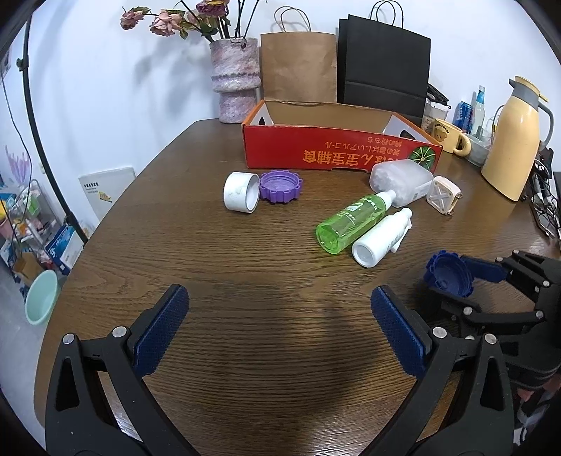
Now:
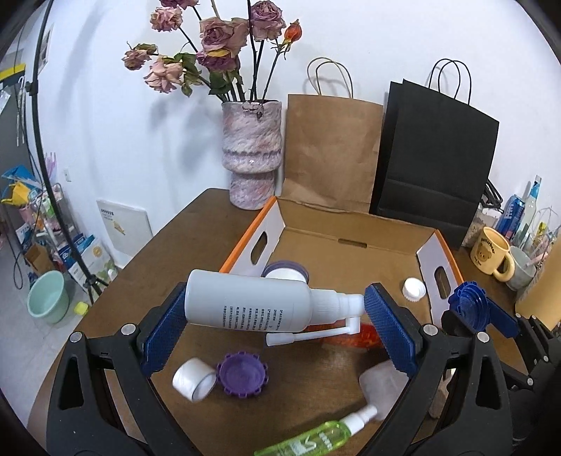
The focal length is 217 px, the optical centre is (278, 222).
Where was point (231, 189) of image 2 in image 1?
[221, 110]
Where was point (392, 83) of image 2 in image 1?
[340, 20]
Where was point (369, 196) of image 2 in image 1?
[334, 100]
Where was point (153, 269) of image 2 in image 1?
[169, 164]
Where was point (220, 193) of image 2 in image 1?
[206, 122]
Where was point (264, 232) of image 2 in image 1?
[262, 118]
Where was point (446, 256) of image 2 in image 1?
[406, 124]
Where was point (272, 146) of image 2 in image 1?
[254, 69]
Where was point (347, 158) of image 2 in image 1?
[313, 73]
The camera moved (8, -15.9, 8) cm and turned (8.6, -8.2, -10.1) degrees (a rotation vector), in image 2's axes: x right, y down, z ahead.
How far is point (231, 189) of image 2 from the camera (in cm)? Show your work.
Same point in image 1: (221, 110)
Lens distortion: too large to triangulate
Depth ≈ 48.4 cm
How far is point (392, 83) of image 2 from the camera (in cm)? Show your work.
Same point in image 1: (340, 20)
Lens distortion: too large to triangulate
Depth ≈ 33.3 cm
